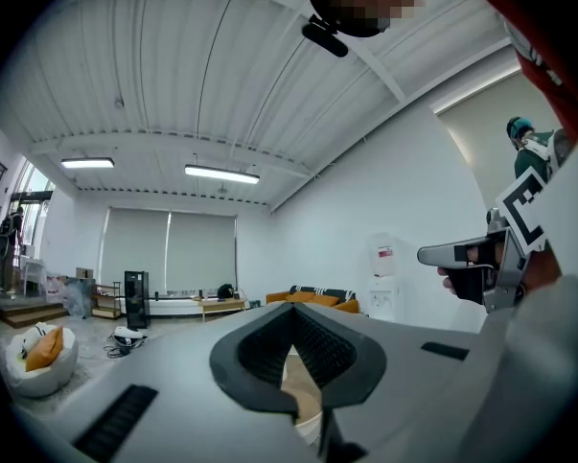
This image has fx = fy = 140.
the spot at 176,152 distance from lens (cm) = 198
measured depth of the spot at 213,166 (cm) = 251
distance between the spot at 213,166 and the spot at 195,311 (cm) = 301
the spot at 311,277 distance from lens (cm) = 266
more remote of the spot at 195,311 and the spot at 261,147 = spot at 195,311
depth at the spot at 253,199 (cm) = 396
